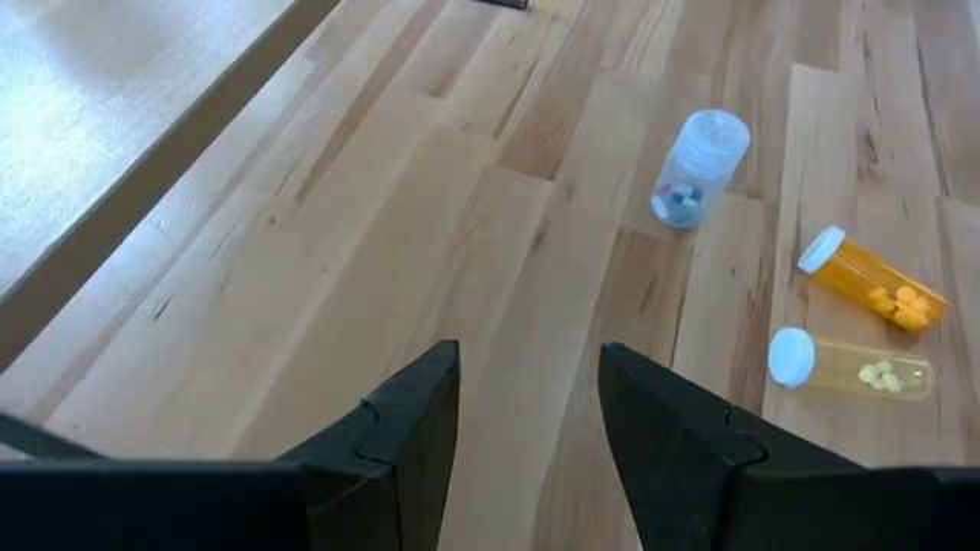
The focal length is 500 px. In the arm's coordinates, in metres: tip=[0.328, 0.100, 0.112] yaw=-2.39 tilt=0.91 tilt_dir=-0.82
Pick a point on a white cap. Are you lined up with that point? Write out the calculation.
White cap: pixel (790, 346)
Where the gripper would land if it went straight down: (516, 479)
Error right in the image: about 0.129 m
Error up in the image: about 0.055 m
Image right, in the arm's axes = (cos(yaw), sin(yaw)) = (cos(-2.39), sin(-2.39)) = (-0.731, -0.683)
Image up, in the arm's axes = (-sin(yaw), cos(yaw)) = (0.683, -0.731)
Move = error right * image right + error up * image up = 0.129 * (-0.731, -0.683) + 0.055 * (0.683, -0.731) = (-0.057, -0.128) m
New position = tip + move = (0.328, 0.100) + (-0.057, -0.128) = (0.271, -0.028) m
Length of the move = sqrt((-0.057)^2 + (-0.128)^2) = 0.140 m
Lined up (within 0.02 m)? 0.140 >= 0.02, so no
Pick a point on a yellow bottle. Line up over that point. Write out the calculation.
Yellow bottle: pixel (842, 265)
Where the gripper would land if it went straight down: (516, 479)
Error right in the image: about 0.170 m
Error up in the image: about 0.100 m
Image right, in the arm's axes = (cos(yaw), sin(yaw)) = (cos(-2.39), sin(-2.39)) = (-0.731, -0.683)
Image up, in the arm's axes = (-sin(yaw), cos(yaw)) = (0.683, -0.731)
Move = error right * image right + error up * image up = 0.170 * (-0.731, -0.683) + 0.100 * (0.683, -0.731) = (-0.056, -0.189) m
New position = tip + move = (0.328, 0.100) + (-0.056, -0.189) = (0.272, -0.089) m
Length of the move = sqrt((-0.056)^2 + (-0.189)^2) = 0.197 m
Lined up before moving (within 0.02 m)? 0.197 >= 0.02, so no
